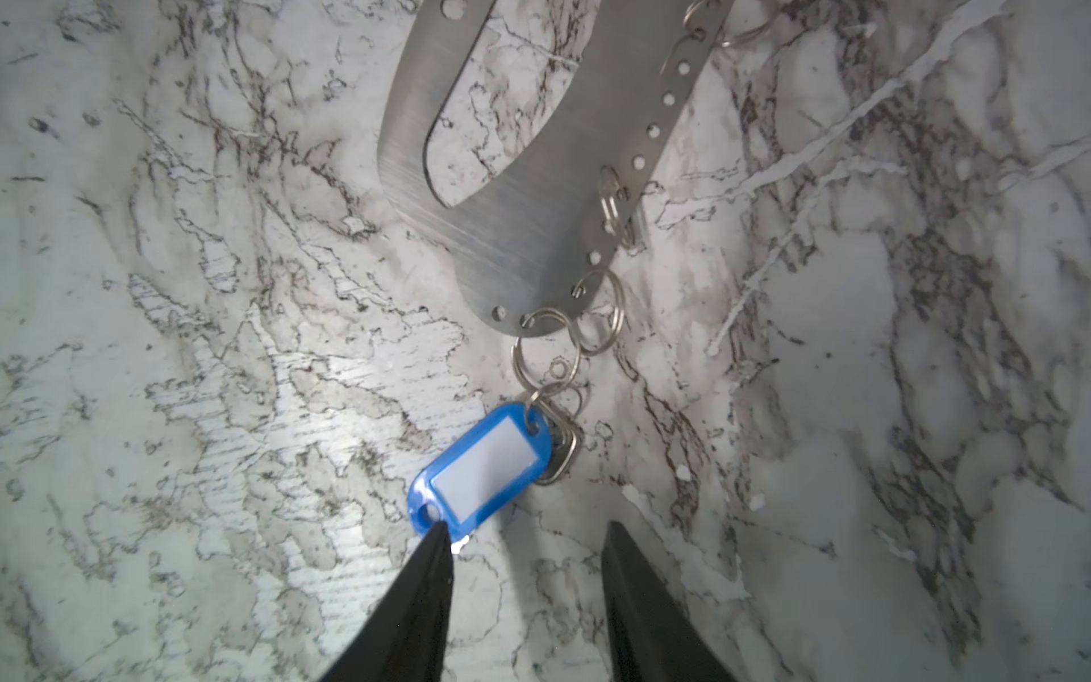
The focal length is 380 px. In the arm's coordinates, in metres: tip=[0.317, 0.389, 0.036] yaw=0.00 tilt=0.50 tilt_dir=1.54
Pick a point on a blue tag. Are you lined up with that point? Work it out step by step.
Blue tag: at (481, 466)
Going straight down, the gripper lands at: (523, 507)
Error right in the image: about -0.012 m
Error up in the image: about 0.013 m
Image right, in the arm's axes = (cos(yaw), sin(yaw)) = (cos(0.00), sin(0.00)) = (1.000, 0.000)
Image up, in the arm's axes = (-sin(yaw), cos(yaw)) = (0.000, 1.000)
Move = error right * image right + error up * image up = -0.012 * (1.000, 0.000) + 0.013 * (0.000, 1.000) = (-0.012, 0.013) m
Target = tip + move = (0.317, 0.389) + (-0.012, 0.013) = (0.305, 0.402) m
Distance to move = sqrt((-0.012)^2 + 0.013^2) = 0.018 m
Lined up (within 0.02 m)? 0.018 < 0.02, so yes
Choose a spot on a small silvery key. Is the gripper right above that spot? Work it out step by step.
Small silvery key: at (564, 452)
Going straight down, the gripper lands at: (523, 507)
Error right in the image: about 0.013 m
Error up in the image: about 0.015 m
Image right, in the arm's axes = (cos(yaw), sin(yaw)) = (cos(0.00), sin(0.00)) = (1.000, 0.000)
Image up, in the arm's axes = (-sin(yaw), cos(yaw)) = (0.000, 1.000)
Move = error right * image right + error up * image up = 0.013 * (1.000, 0.000) + 0.015 * (0.000, 1.000) = (0.013, 0.015) m
Target = tip + move = (0.317, 0.389) + (0.013, 0.015) = (0.330, 0.404) m
Distance to move = sqrt(0.013^2 + 0.015^2) = 0.01985 m
Lined up (within 0.02 m)? 0.01985 < 0.02, so yes
